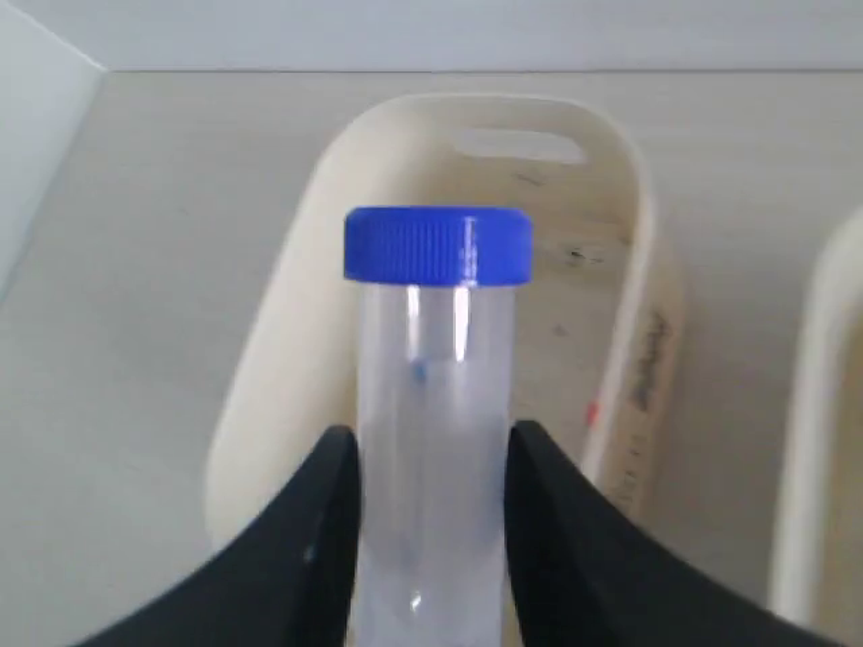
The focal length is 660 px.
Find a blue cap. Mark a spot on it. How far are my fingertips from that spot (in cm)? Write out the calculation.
Where the fingertips would meet: at (426, 470), depth ≈ 12.0 cm
Blue cap: at (436, 247), depth ≈ 9.6 cm
Forward = object depth - fingertip depth = 9.6 - 12.0 = -2.4 cm
Right of the fingertips ≈ 0.1 cm
Down from the fingertips ≈ -3.9 cm
Straight-line distance = √(forward² + right² + down²) = √((-2.4)² + 0.1² + (-3.9)²) = 4.6 cm
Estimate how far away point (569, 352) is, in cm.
39.0
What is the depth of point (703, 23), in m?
0.373
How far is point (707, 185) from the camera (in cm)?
38.6
